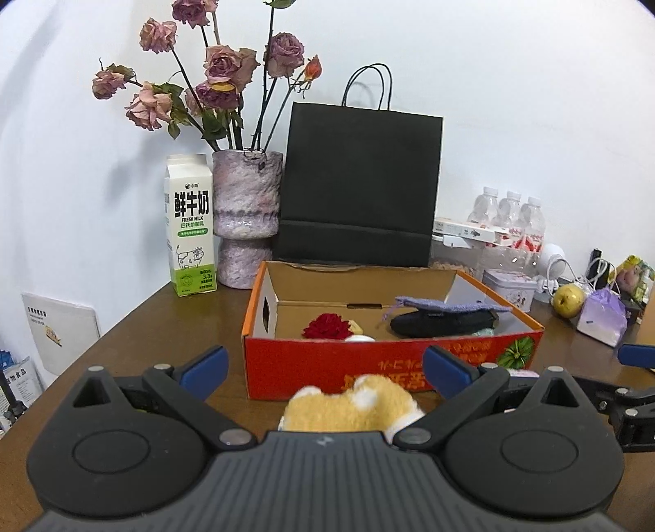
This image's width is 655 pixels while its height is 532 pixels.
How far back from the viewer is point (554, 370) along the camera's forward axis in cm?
8.0

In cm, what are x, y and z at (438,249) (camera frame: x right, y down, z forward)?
(19.8, -4.2, 51.3)

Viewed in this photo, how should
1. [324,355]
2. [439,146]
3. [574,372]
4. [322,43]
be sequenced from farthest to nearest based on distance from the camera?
[322,43] → [439,146] → [574,372] → [324,355]

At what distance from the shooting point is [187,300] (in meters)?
0.462

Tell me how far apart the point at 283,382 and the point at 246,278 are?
0.295 metres

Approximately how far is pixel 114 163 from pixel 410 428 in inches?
30.80

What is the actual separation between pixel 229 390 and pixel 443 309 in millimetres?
235

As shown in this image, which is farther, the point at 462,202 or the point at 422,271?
the point at 462,202

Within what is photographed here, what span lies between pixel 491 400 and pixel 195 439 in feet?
0.258

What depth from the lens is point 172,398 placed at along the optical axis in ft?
0.236

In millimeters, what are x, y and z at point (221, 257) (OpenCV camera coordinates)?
(-186, -28, 526)

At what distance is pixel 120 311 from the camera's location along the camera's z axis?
67.8 cm

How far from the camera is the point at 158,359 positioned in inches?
12.05

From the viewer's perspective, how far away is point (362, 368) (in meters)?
0.261

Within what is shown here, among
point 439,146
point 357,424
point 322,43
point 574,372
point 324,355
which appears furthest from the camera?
point 322,43

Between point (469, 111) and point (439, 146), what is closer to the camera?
point (439, 146)

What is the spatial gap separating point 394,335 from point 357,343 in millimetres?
173

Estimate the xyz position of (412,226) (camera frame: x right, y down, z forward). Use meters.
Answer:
(0.143, -0.076, 0.487)

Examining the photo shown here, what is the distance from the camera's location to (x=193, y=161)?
0.449m

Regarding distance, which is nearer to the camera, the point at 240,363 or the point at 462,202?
the point at 240,363

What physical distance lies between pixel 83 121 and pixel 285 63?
60.0 centimetres

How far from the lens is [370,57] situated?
0.500 metres

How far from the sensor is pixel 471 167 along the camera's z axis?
1.849 feet
